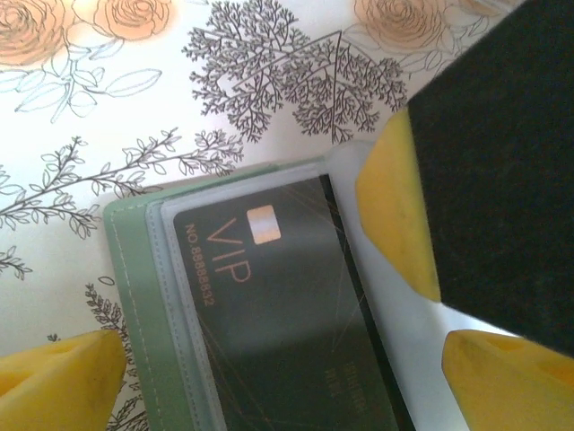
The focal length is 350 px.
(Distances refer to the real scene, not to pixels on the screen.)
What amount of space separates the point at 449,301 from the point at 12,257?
127 millimetres

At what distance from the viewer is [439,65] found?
141 mm

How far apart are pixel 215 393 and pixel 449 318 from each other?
7.2 centimetres

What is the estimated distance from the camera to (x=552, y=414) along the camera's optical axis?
0.204 ft

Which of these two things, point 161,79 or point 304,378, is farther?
point 161,79

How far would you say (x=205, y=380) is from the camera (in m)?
0.101

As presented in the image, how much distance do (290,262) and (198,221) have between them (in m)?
0.031

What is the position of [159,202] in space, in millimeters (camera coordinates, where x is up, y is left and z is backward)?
(4, 41, -110)

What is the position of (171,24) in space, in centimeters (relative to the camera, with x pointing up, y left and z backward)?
(7.2, 4.5, -13.1)

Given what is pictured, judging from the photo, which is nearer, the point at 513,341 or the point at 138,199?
the point at 513,341

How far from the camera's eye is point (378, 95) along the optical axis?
13.5 cm

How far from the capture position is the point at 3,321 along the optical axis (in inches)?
4.20

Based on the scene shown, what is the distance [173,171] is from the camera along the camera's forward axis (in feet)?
0.397

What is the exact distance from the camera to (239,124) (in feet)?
0.416

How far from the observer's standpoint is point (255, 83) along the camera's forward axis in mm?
130

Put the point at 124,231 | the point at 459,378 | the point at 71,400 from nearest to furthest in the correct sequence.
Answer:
1. the point at 71,400
2. the point at 459,378
3. the point at 124,231

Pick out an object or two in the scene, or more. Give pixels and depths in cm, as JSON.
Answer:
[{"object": "black VIP card", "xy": [269, 305], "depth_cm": 10.6}, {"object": "open card holder", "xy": [125, 269], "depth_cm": 10.9}]

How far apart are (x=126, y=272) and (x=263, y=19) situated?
0.106m
